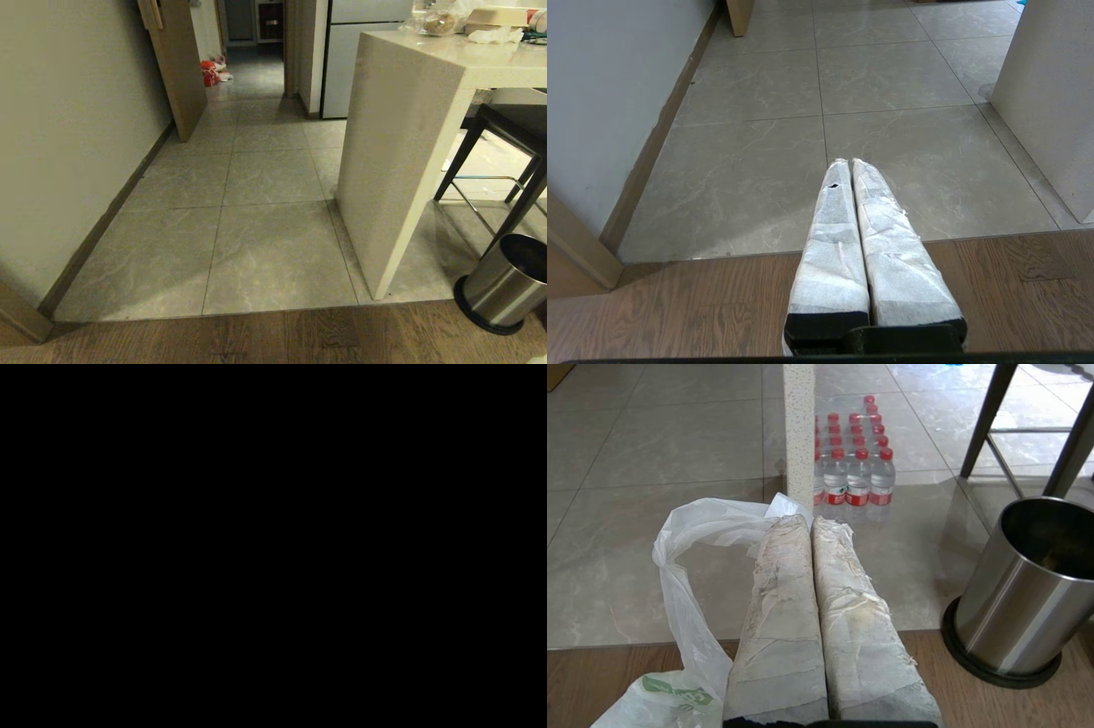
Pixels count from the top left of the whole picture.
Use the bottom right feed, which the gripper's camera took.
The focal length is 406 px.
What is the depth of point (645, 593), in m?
0.99
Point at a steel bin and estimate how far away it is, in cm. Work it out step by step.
Position in the image: (1035, 589)
Opposite edges: (989, 539), (1081, 623)
Span in the image = √((1081 - 989)² + (623 - 539)²) = 125 px
Real span ≈ 19.8 cm
Distance from the camera = focal length · real span / span in the image = 406 · 19.8 / 125 = 64.3 cm
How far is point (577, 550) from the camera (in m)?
1.11
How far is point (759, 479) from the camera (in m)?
1.31
